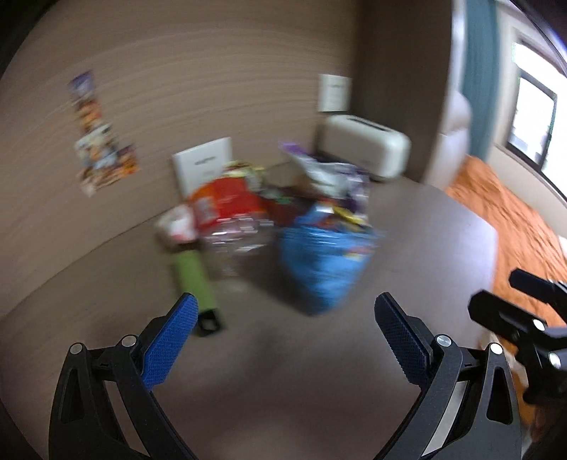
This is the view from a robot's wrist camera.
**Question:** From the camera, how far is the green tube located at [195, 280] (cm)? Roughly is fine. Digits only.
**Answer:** 20

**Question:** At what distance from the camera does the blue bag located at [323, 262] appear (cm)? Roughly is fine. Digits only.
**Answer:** 17

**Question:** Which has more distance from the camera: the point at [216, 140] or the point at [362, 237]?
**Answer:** point at [216, 140]

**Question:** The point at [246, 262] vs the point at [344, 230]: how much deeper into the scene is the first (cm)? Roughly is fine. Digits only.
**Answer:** 6

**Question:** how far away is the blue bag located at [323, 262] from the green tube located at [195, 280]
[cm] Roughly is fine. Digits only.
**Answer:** 12

